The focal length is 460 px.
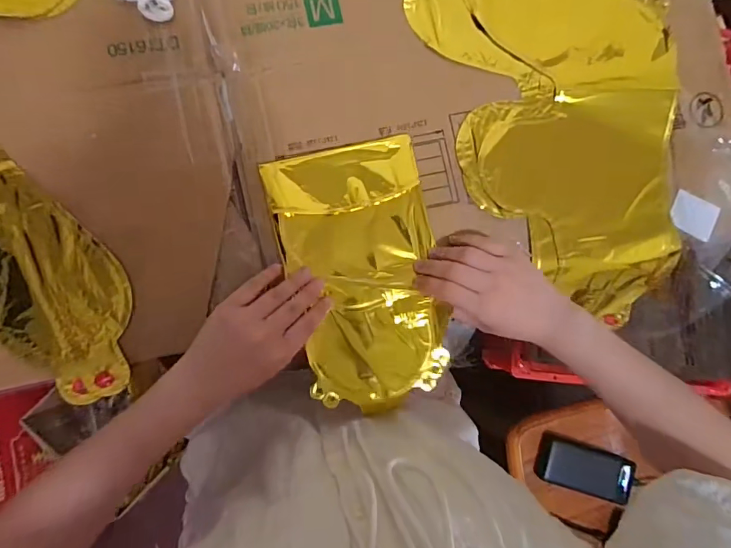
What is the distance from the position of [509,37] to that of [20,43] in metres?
0.458

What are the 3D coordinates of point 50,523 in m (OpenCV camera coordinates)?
(-0.234, 0.185, 0.339)

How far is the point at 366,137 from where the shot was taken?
439 mm

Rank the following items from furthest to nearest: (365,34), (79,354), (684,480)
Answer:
(365,34) → (79,354) → (684,480)

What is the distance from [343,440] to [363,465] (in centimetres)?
5.2

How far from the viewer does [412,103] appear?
0.447 m

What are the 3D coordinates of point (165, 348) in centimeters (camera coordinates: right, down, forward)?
(-18.0, 6.7, 41.0)

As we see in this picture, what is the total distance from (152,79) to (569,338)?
0.448 meters

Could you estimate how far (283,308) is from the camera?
395 millimetres

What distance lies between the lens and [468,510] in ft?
0.954

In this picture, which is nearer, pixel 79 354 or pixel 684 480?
pixel 684 480

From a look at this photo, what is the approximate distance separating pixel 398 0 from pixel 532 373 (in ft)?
1.795

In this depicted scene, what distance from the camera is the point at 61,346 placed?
39.6 centimetres

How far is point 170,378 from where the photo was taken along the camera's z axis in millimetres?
378

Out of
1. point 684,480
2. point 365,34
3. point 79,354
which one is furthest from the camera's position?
point 365,34

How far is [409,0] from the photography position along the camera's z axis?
44.7 centimetres

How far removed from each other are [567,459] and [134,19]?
2.760ft

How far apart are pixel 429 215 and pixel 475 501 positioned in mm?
256

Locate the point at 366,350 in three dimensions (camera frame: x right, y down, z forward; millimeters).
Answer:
(1, 71, 425)

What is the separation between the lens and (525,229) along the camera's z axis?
0.446 meters

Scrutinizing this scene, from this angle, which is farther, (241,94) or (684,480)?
(241,94)

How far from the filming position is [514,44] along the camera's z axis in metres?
0.457
